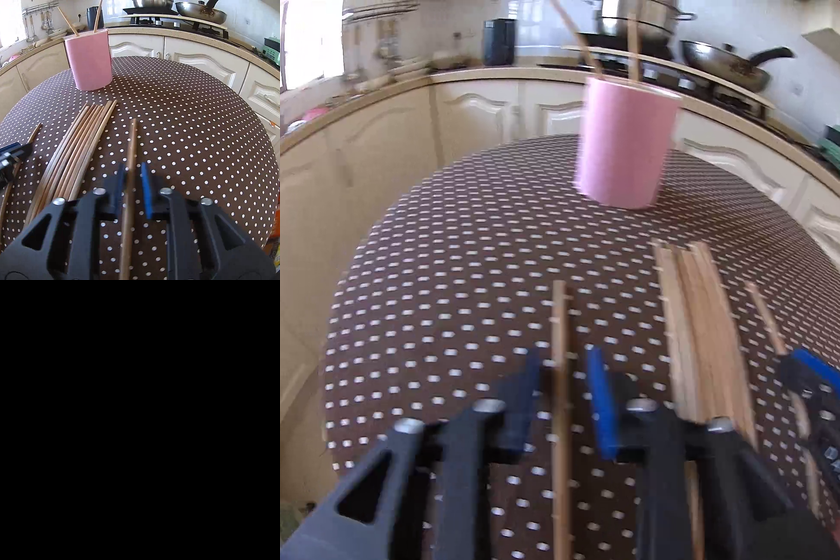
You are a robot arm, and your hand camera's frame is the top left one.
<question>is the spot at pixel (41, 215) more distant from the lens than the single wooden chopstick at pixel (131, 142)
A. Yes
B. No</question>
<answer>B. No</answer>
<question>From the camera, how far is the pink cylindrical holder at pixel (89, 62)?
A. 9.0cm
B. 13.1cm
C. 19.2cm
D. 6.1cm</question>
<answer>C. 19.2cm</answer>
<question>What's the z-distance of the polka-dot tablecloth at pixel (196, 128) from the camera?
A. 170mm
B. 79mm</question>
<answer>A. 170mm</answer>
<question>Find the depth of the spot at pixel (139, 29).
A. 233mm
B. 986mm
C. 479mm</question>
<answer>C. 479mm</answer>
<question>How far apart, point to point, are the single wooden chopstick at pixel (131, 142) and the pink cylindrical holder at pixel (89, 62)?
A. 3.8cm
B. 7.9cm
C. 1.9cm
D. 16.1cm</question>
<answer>D. 16.1cm</answer>
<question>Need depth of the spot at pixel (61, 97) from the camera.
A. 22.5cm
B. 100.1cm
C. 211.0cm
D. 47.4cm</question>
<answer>A. 22.5cm</answer>
